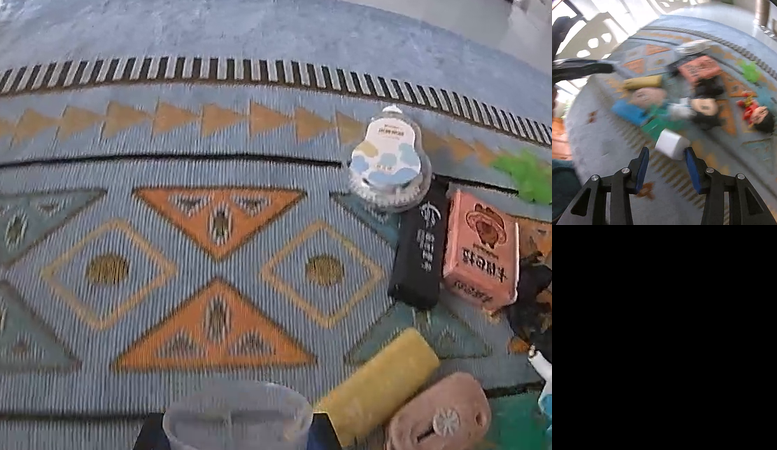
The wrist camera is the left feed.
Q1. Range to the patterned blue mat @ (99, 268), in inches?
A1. ~6.9 in

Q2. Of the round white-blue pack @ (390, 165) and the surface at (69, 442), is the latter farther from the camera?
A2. No

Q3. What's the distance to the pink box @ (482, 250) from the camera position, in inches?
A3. ~8.0 in

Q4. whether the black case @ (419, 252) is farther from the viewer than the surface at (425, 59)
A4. No

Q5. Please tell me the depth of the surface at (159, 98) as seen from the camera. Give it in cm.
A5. ~23.5 cm

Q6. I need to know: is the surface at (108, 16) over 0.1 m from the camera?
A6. Yes

